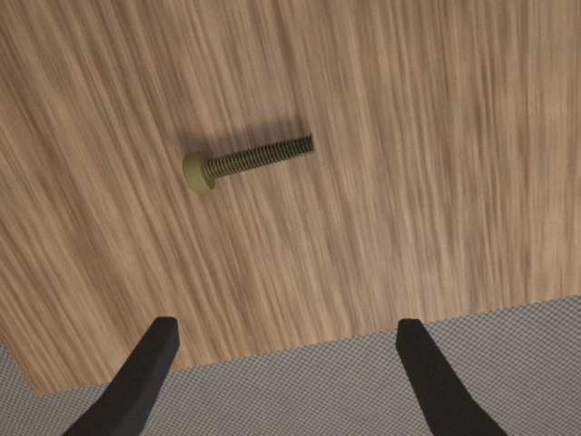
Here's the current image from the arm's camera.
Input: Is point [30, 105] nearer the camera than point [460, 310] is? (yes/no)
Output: yes
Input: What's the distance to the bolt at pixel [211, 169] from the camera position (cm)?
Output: ~26.8 cm
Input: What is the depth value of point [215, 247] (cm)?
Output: ~31.5 cm
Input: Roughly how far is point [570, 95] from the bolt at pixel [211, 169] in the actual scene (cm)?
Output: ~26.7 cm
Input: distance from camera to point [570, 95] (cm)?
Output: ~26.5 cm
